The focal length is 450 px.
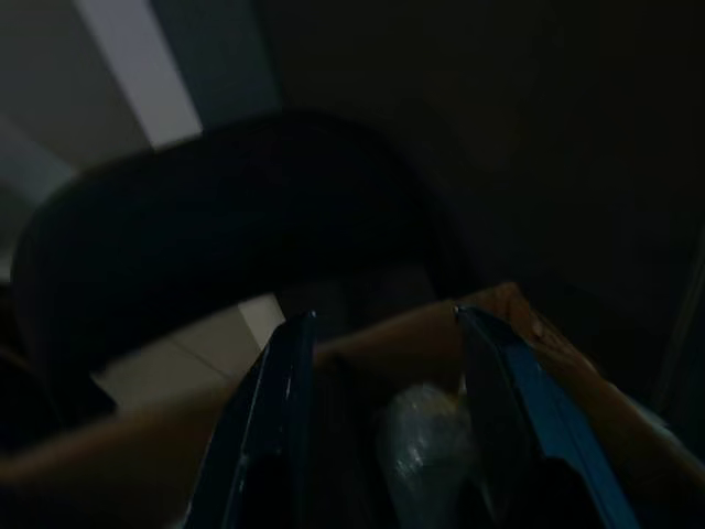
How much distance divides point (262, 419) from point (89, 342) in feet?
1.365

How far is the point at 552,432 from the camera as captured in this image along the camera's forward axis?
0.229ft

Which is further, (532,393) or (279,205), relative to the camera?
(279,205)

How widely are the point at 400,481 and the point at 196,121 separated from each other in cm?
42.6

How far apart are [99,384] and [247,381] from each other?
455 millimetres

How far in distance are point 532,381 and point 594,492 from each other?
0.019 m

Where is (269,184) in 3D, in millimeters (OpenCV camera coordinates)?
(-81, -72, 431)

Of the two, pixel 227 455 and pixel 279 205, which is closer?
pixel 227 455

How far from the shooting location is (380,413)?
31.5cm

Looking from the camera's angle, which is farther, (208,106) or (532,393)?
(208,106)

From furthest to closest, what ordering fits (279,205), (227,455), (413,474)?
(279,205) > (413,474) > (227,455)

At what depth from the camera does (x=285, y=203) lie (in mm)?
434

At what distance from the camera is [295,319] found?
0.101 metres

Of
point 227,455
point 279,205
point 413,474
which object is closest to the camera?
point 227,455

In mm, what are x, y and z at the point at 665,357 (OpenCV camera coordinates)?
(277, 87, 395)

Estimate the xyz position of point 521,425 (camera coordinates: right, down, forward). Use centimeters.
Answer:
(2.7, 2.7, 7.2)

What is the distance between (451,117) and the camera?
0.392 m

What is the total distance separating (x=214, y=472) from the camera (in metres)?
0.066

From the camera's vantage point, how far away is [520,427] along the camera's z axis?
0.237 feet

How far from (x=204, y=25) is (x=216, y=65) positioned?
4.1 centimetres

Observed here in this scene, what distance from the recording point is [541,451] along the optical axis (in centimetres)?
6.7

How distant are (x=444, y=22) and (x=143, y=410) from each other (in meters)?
0.380

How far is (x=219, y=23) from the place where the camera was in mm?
498
